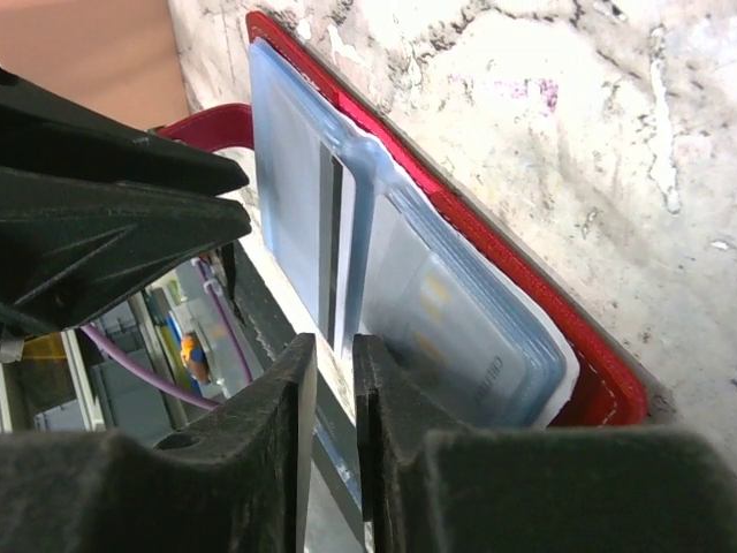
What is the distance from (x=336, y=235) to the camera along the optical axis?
14.7 centimetres

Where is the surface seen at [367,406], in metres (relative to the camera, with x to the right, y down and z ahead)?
(0.000, 0.024, 0.091)

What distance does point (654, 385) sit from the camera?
0.082 metres

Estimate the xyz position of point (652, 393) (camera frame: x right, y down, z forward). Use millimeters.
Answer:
(47, 19, 83)

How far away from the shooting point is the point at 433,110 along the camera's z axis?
0.349 feet

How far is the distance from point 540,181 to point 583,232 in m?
0.012

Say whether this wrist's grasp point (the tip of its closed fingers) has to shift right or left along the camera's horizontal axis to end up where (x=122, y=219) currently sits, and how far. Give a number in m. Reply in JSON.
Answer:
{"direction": "left", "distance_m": 0.067}

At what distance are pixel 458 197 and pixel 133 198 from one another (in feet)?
0.335

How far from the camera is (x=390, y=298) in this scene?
0.431 ft

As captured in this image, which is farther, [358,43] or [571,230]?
[358,43]

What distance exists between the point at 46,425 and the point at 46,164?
2.340m

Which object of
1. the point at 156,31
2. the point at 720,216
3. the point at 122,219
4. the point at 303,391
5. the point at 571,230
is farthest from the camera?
the point at 156,31

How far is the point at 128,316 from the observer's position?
7.681 feet

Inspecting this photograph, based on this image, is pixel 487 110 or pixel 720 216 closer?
pixel 720 216

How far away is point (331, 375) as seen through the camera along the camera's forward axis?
250 mm

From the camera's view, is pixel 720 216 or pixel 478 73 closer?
pixel 720 216

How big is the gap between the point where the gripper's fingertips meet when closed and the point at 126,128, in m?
0.100

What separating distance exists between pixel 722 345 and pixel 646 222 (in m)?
0.020

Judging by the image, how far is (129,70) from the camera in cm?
28.0

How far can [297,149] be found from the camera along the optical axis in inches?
5.90

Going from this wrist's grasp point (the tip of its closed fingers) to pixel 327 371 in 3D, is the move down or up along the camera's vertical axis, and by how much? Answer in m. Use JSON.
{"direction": "down", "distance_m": 0.029}

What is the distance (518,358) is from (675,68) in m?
0.053

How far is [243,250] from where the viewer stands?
1.084 feet

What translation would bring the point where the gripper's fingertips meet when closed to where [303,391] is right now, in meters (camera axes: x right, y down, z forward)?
(-0.005, 0.006, -0.041)

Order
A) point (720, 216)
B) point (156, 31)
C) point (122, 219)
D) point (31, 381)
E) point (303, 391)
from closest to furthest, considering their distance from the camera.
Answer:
point (720, 216), point (303, 391), point (122, 219), point (156, 31), point (31, 381)

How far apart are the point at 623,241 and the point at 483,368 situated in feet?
0.131

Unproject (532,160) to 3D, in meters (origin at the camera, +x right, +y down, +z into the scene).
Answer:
(0.029, -0.020, 0.088)
